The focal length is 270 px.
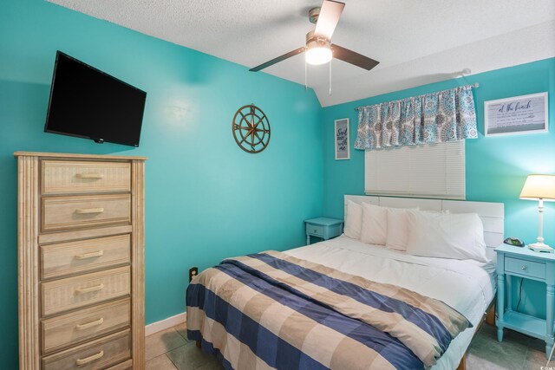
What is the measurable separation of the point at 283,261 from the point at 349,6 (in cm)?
204

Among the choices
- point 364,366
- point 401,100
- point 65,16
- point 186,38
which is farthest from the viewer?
point 401,100

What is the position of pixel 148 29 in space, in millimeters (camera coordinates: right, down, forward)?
(-1108, -1343, 2330)

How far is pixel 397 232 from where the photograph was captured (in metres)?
2.85

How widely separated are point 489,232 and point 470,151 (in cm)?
84

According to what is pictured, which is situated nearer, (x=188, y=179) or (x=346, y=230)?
(x=188, y=179)

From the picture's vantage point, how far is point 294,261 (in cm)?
234

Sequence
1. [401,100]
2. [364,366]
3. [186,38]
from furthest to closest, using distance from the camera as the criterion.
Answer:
[401,100], [186,38], [364,366]

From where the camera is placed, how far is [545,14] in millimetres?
2059

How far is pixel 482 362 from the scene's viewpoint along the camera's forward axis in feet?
6.70

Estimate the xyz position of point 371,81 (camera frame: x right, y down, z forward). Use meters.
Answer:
(1.17, -1.28, 3.37)

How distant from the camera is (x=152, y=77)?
245cm

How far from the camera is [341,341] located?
125 centimetres

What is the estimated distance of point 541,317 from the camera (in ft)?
8.04

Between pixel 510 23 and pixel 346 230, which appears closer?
pixel 510 23

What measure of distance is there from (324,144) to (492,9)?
2.44 meters

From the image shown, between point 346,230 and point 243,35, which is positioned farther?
point 346,230

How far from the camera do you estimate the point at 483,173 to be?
275 centimetres

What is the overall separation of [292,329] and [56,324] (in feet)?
4.48

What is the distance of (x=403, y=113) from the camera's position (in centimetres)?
325

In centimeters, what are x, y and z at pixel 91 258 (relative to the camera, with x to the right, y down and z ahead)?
(-115, 46, 168)

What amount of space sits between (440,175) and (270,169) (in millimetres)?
1970

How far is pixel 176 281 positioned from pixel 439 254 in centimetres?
251
